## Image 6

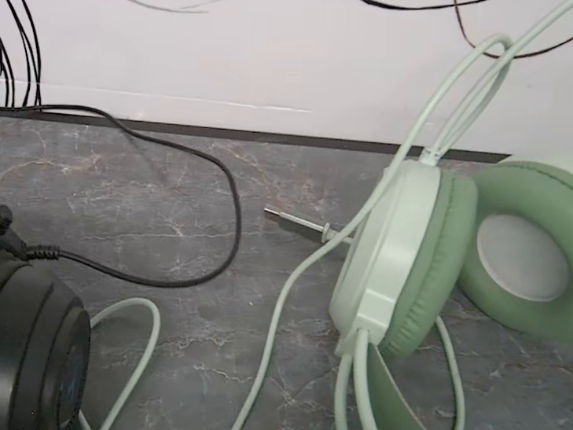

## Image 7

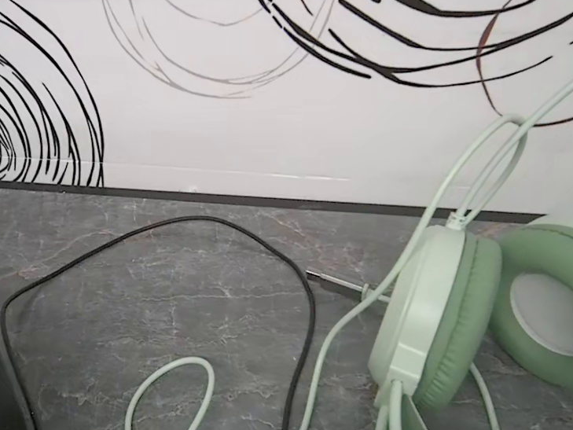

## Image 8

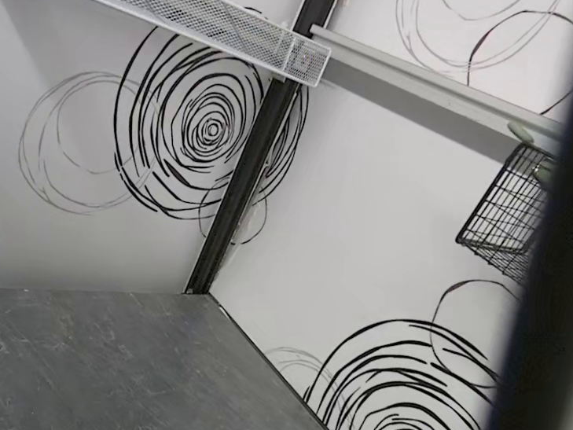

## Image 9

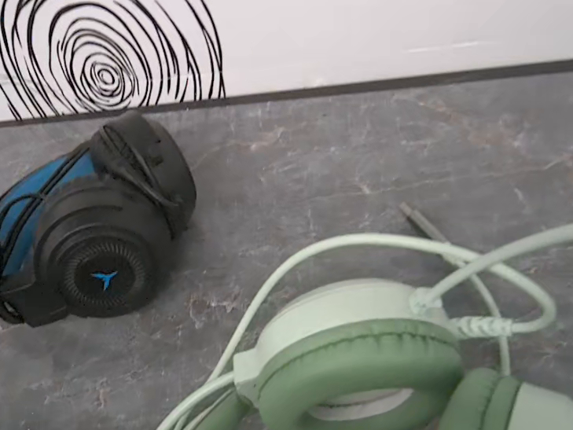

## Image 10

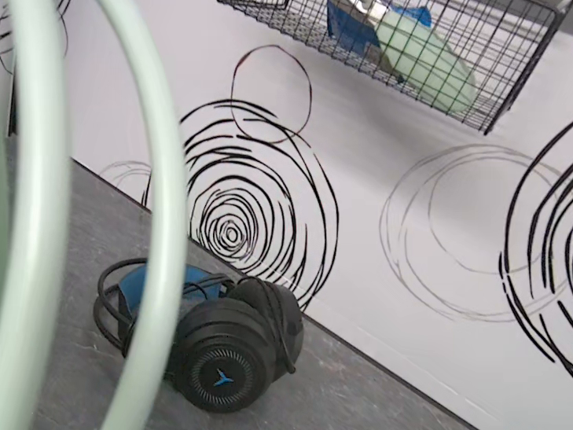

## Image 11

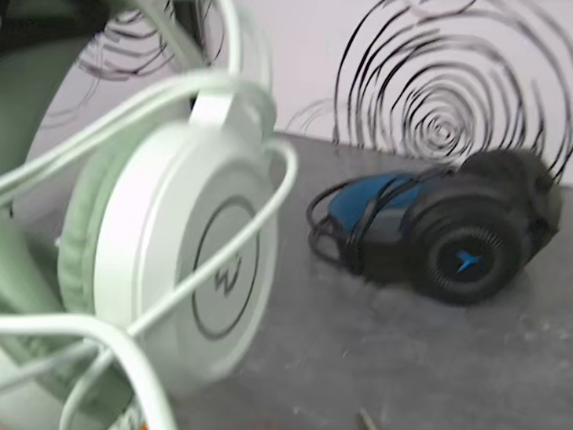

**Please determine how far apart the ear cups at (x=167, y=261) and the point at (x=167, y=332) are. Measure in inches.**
About 1 inch.

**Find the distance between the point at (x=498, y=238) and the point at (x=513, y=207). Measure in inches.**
About 1 inch.

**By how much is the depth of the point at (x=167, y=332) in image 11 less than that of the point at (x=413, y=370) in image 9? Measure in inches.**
3 inches.

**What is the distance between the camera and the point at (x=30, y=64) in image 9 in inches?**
About 24 inches.

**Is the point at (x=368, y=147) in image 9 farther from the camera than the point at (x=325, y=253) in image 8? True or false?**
False.

